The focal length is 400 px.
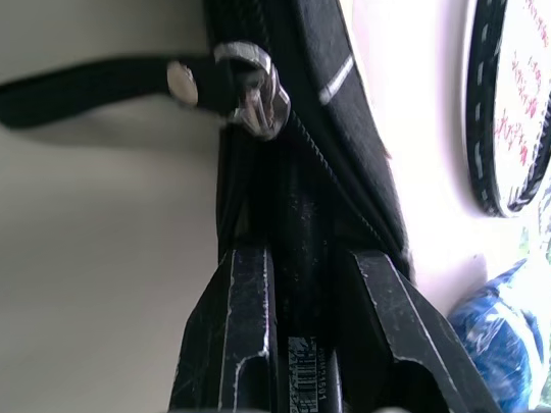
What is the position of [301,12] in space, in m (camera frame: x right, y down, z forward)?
(0.005, -0.036, 0.073)

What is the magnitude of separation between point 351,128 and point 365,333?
0.04 meters

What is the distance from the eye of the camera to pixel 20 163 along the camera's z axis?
98mm

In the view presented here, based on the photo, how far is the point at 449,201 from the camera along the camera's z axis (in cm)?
32.2

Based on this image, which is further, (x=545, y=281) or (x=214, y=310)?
(x=545, y=281)

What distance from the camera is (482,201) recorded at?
35.6 centimetres

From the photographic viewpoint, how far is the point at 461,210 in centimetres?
34.4

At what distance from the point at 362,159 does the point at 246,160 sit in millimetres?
24

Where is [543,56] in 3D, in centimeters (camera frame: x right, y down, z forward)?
(27.2, -15.3, 40.7)

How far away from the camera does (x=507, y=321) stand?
0.33m

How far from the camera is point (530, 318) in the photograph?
14.11 inches

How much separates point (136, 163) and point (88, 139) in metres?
0.01

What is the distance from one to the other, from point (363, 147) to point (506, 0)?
285mm

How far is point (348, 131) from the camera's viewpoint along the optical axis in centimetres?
8.1

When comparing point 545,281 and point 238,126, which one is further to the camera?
point 545,281

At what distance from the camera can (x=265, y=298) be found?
6.6 centimetres

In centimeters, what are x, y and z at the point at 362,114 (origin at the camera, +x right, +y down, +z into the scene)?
(1.9, -2.0, 8.7)

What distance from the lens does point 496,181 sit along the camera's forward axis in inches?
13.31

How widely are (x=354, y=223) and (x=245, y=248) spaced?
25 millimetres

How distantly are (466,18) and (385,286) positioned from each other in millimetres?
306

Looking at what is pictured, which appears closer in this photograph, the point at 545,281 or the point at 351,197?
the point at 351,197
